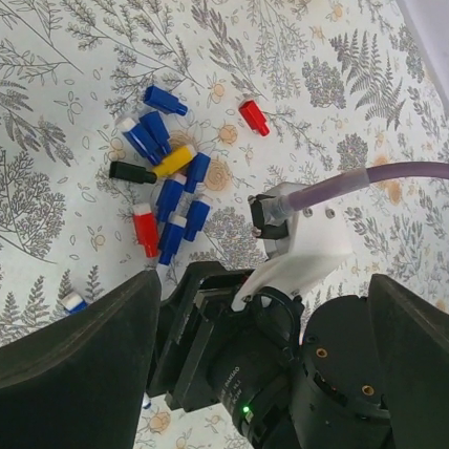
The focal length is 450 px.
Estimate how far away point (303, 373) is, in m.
0.187
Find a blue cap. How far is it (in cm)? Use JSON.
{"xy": [158, 98], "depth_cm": 34.3}
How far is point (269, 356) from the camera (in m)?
0.250
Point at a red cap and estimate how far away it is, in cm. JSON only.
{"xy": [251, 113], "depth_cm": 40.6}
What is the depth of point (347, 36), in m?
0.507
